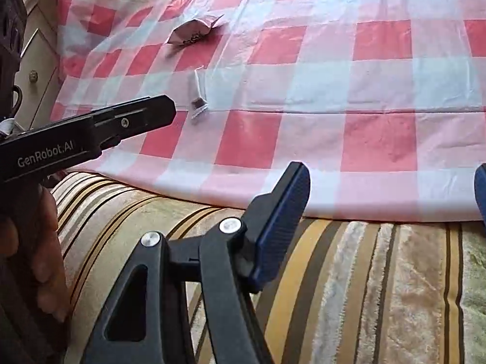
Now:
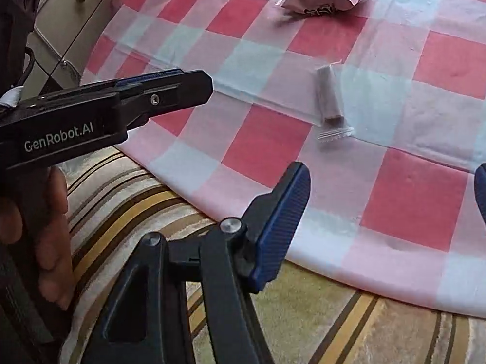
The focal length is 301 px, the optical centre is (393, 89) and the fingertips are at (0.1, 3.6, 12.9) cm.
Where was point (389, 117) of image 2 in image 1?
[231, 91]
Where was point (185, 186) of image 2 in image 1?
[120, 173]
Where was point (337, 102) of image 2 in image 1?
[199, 92]
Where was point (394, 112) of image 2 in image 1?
[233, 88]
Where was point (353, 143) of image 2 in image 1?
[210, 115]
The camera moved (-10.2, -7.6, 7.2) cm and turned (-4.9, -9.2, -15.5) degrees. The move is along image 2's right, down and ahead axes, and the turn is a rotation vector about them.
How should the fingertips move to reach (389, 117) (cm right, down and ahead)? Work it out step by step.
Match in image 1: (231, 91)
Lens distortion: too large to triangulate
Estimated depth ~ 20.7 cm
Right of the camera = (x - centre x) * depth / focal length = (389 - 393) * 20.7 / 301 = -0.3 cm
Down from the camera = (y - centre y) * depth / focal length = (117 - 89) * 20.7 / 301 = 1.9 cm
Offset = (right, down, depth) - fingertips = (-0.3, 1.9, 20.7) - (0.1, 3.6, 12.9) = (-0.4, -1.7, 7.8) cm
Between the fingers? no
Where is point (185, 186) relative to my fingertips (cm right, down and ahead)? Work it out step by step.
Match in image 1: (120, 173)
Lens distortion: too large to triangulate
Estimated depth ~ 17.0 cm
Right of the camera ~ -15.0 cm
Down from the camera ~ 7.0 cm
Offset = (right, down, depth) - fingertips = (-15.0, 7.0, 17.0) - (0.1, 3.6, 12.9) = (-15.1, 3.4, 4.1) cm
Between the fingers? no
